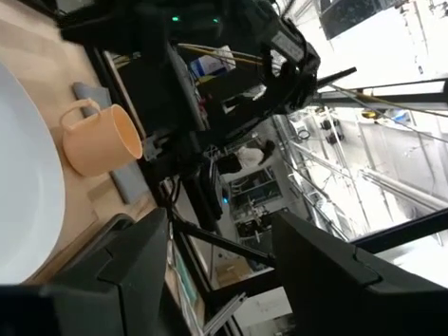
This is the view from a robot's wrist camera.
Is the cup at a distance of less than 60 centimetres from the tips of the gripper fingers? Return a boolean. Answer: True
